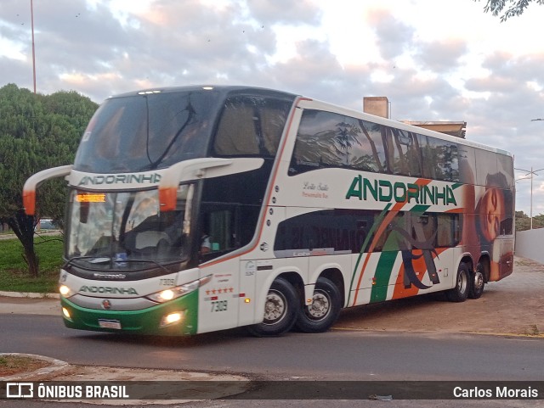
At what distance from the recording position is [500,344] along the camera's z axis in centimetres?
1249

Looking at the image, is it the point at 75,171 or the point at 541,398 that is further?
the point at 75,171

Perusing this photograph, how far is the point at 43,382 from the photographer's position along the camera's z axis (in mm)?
8602

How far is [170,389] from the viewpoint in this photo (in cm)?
843

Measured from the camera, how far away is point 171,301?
1120 cm

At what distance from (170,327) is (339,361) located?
253cm

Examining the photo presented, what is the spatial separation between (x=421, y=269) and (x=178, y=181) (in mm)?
8435

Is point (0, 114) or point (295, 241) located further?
point (0, 114)

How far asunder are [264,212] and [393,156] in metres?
4.74

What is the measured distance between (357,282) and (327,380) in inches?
241

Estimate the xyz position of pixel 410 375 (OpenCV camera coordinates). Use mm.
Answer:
(1689, 2100, 9484)

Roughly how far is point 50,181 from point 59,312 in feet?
20.2

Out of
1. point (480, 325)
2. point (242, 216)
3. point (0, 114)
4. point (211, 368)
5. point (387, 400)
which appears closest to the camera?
point (387, 400)

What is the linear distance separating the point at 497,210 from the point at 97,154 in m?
13.2

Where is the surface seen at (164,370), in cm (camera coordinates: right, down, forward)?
(-134, 207, 963)

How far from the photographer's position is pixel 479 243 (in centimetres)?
2061

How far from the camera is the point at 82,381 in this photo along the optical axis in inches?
346

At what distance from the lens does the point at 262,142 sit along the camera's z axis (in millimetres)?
12664

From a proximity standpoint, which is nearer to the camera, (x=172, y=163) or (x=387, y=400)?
(x=387, y=400)

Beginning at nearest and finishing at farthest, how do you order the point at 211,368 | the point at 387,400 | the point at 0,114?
the point at 387,400 → the point at 211,368 → the point at 0,114

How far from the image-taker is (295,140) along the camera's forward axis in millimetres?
13344

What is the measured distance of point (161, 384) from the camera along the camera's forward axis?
8672 millimetres

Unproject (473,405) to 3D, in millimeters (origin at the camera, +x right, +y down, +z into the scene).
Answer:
(2024, 2020, 7777)
